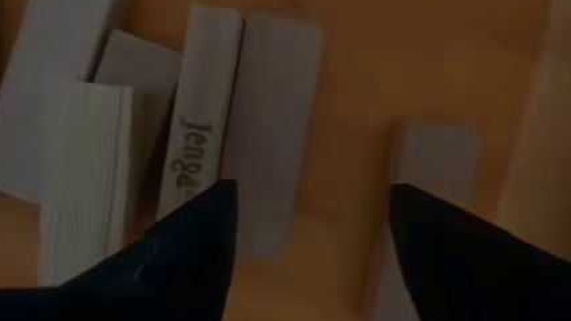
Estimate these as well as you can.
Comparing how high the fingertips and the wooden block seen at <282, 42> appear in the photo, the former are lower.
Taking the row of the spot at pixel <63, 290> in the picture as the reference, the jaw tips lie above it.
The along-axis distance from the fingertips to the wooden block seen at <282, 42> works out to 4 cm.
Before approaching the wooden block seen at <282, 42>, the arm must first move 1 cm to the left and 3 cm up.
